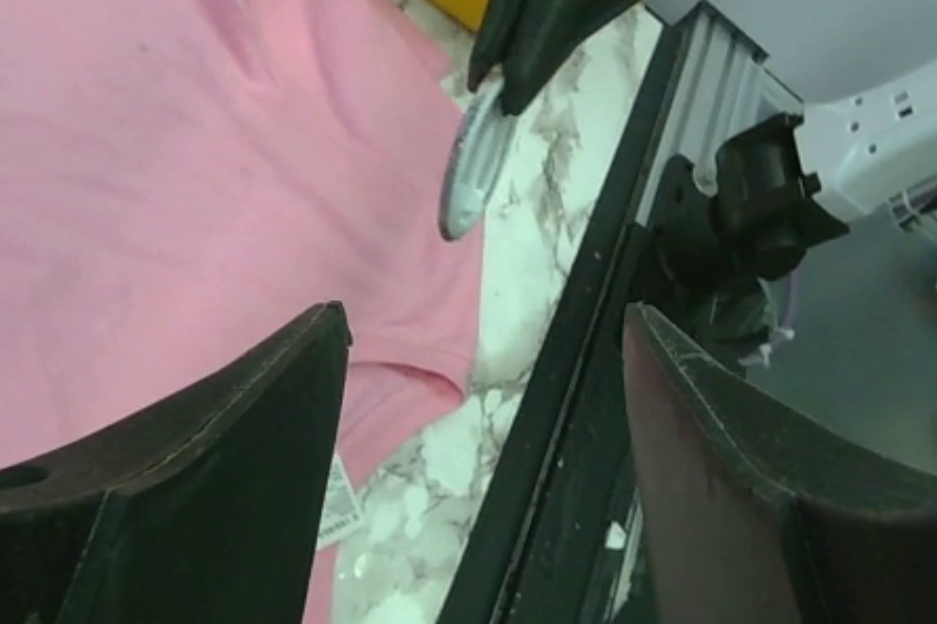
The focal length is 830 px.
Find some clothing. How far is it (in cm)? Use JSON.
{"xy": [120, 154], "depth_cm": 42.4}
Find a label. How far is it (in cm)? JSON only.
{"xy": [339, 520], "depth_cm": 40.1}
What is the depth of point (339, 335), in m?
0.139
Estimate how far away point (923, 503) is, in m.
0.061
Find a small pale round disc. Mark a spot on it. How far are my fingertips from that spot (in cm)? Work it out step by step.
Where the fingertips would meet: pixel (480, 319), depth ≈ 14.9 cm
Small pale round disc: pixel (484, 137), depth ≈ 18.3 cm
Forward = object depth - fingertip depth = 18.3 - 14.9 = 3.4 cm
Right of the fingertips ≈ -0.1 cm
Down from the fingertips ≈ -3.6 cm
Total distance = √(forward² + right² + down²) = √(3.4² + (-0.1)² + (-3.6)²) = 5.0 cm
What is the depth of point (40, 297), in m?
0.374
